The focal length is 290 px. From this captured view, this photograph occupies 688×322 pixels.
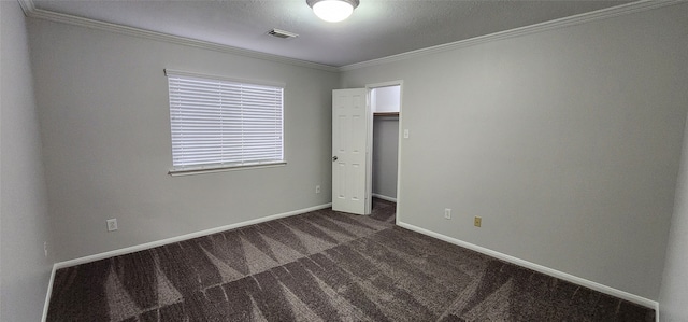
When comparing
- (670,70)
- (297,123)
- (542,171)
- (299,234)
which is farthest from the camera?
(297,123)

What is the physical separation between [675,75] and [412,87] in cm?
224

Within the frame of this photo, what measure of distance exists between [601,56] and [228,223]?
4.21 meters

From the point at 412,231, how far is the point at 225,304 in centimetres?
243

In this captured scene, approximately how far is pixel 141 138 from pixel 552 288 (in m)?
4.18

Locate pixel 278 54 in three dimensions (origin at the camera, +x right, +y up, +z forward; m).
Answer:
(-0.86, 1.42, 3.84)

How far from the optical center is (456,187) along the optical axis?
337 cm

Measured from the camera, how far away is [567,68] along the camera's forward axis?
2523 mm

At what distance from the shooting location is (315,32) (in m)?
2.92

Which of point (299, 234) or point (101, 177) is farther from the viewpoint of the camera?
point (299, 234)

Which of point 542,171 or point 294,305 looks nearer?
point 294,305

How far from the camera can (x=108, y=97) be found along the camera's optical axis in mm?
2824

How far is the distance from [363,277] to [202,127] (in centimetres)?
251

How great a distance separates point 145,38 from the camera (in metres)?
2.96

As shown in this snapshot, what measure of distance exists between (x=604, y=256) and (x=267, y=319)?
279cm

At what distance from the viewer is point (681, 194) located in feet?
6.43

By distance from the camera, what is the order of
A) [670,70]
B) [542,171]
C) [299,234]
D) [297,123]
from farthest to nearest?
[297,123], [299,234], [542,171], [670,70]

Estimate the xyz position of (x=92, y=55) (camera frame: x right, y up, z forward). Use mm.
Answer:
(-2360, 990, 2715)

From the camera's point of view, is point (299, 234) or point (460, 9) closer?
point (460, 9)

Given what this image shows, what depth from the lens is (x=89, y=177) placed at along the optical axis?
9.12 feet

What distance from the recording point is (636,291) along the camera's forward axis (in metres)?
2.31

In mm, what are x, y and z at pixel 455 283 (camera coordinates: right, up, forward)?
(984, -1083, 2553)

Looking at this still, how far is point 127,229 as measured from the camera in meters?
3.03
